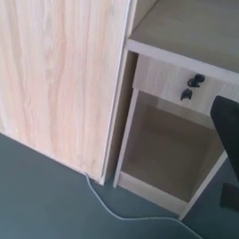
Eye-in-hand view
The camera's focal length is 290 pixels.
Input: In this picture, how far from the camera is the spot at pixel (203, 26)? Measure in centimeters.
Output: 73.6 cm.
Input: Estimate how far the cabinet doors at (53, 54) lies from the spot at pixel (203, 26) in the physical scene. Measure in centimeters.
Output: 37.7 cm.
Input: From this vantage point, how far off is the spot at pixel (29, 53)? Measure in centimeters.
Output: 79.9 cm.
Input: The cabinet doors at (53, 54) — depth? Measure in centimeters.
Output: 76.9 cm.
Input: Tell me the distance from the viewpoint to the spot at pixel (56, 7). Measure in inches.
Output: 26.4 in.
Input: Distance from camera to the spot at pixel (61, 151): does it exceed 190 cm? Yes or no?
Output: No.
